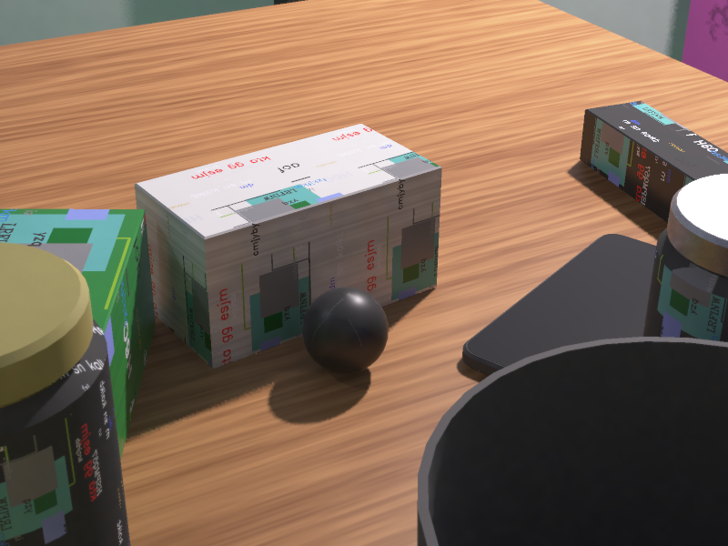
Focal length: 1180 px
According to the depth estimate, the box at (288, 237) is fifty-four centimetres from the camera.
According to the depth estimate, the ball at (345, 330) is fifty-two centimetres from the camera.
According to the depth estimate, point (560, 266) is sixty-four centimetres from the camera.
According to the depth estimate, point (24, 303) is thirty-one centimetres from the camera.
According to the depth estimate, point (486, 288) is sixty-two centimetres from the camera.
